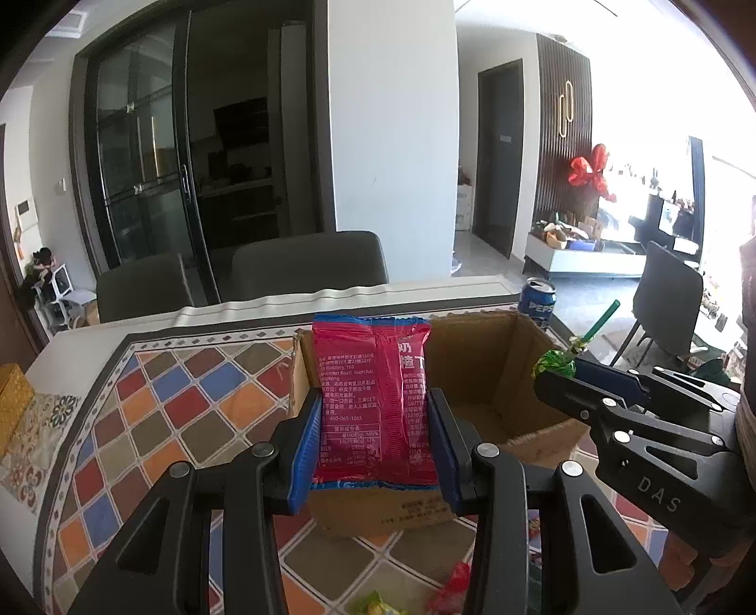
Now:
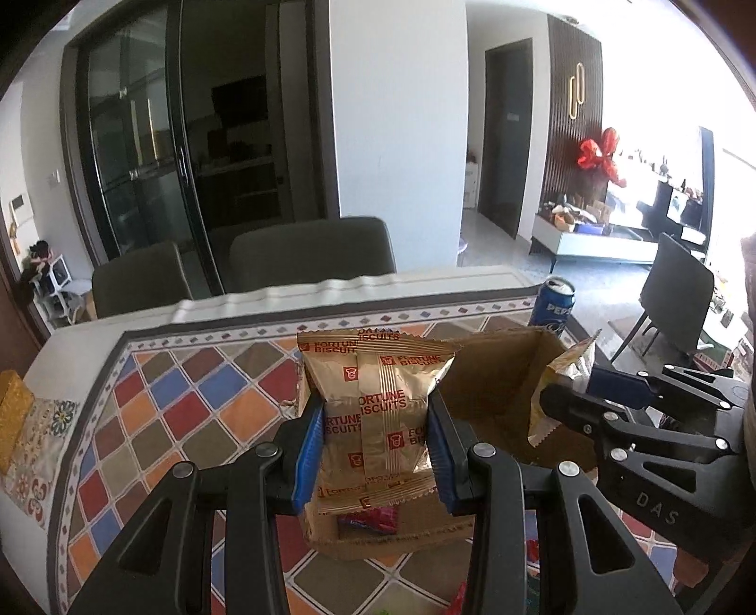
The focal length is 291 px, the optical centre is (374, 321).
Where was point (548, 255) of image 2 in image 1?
[541, 273]
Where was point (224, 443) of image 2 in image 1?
[222, 430]
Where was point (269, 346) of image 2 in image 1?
[267, 346]
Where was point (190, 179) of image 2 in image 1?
[192, 196]
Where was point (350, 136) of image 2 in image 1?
[346, 157]
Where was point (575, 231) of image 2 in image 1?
[567, 247]
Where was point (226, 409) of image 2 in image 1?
[225, 401]
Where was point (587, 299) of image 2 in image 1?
[580, 314]
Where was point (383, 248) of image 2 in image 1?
[376, 261]
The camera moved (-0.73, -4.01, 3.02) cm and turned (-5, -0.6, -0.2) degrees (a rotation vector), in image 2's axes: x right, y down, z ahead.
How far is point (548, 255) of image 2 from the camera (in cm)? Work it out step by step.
Match in image 1: (541, 273)
Lens distortion: too large to triangulate
Depth by eye ≈ 209.9 cm
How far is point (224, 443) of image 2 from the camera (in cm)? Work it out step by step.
Match in image 1: (222, 430)
Lens distortion: too large to triangulate
Depth by eye ≈ 31.4 cm
